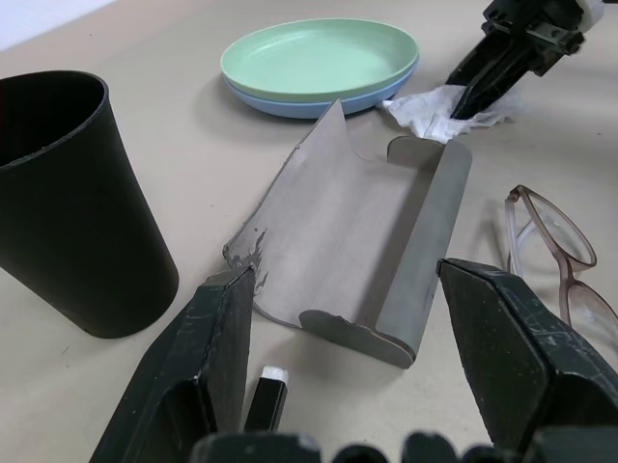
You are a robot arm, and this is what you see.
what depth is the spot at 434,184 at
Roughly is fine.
I'd say 23 centimetres.
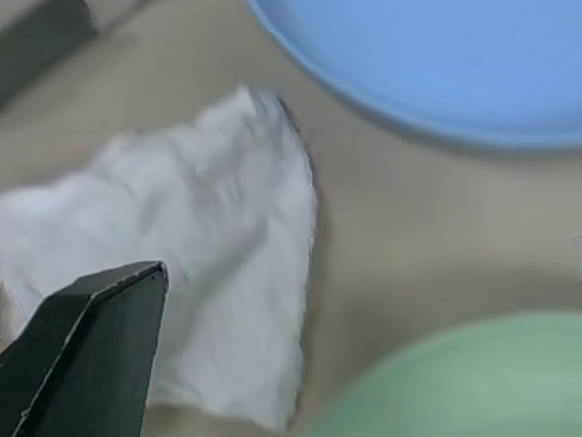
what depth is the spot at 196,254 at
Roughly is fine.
I'd say 18 centimetres.
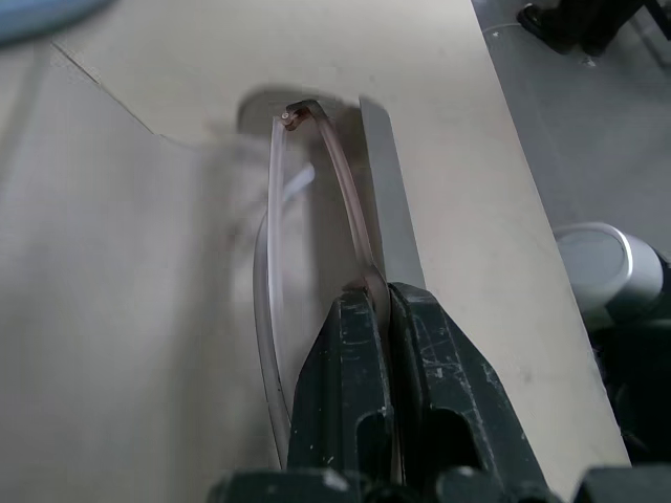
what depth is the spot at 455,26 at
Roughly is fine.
I'd say 25 centimetres.
